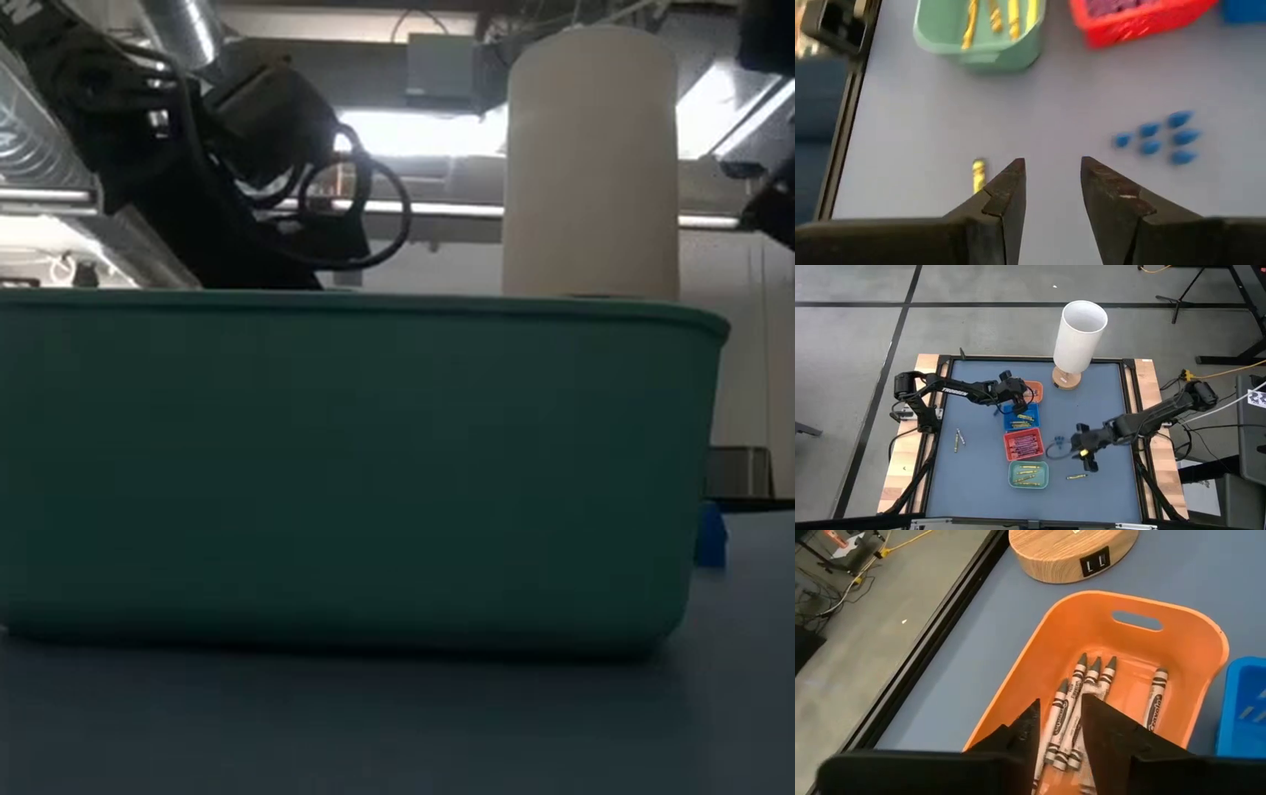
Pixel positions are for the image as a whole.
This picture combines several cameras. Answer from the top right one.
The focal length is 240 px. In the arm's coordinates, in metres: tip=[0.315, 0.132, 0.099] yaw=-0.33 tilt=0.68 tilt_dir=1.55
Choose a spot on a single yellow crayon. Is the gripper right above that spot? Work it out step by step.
Single yellow crayon: at (979, 175)
Spot straight below the gripper: (1070, 186)
Offset right in the image ≈ -0.079 m
Offset up in the image ≈ 0.010 m
Image right, in the arm's axes = (cos(yaw), sin(yaw)) = (cos(-0.33), sin(-0.33)) = (0.946, -0.324)
Image up, in the arm's axes = (-sin(yaw), cos(yaw)) = (0.324, 0.946)
Move = offset right · image right + offset up · image up = -0.079 · (0.946, -0.324) + 0.010 · (0.324, 0.946) = (-0.071, 0.035) m
Goal = tip + move = (0.315, 0.132) + (-0.071, 0.035) = (0.244, 0.167) m
Length of the move = √((-0.071)² + 0.035²) = 0.079 m
Lined up (within 0.02 m)? 0.079 ≥ 0.02, so no
